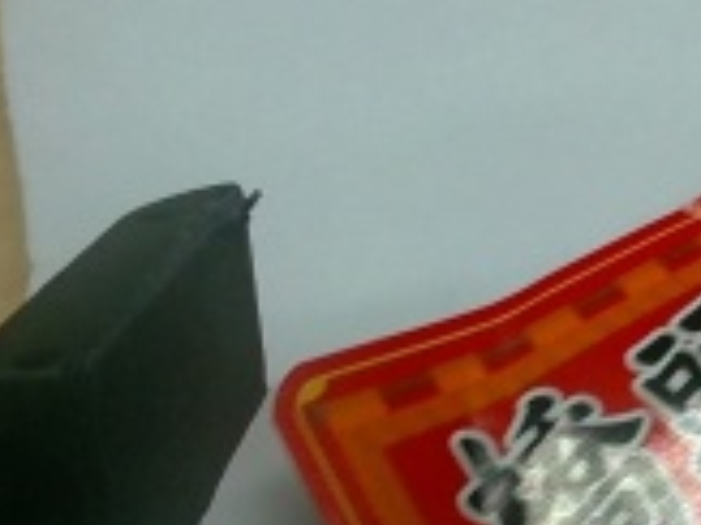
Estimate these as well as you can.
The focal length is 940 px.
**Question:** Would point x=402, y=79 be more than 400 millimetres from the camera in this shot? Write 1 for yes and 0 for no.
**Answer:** 0

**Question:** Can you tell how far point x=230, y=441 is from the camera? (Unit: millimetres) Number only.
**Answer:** 102

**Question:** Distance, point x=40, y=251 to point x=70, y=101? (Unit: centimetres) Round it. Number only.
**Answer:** 4

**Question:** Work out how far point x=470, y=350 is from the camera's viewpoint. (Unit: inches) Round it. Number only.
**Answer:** 6

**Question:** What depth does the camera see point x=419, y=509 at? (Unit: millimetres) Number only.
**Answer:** 130

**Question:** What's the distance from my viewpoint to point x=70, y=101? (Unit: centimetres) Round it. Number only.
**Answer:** 20

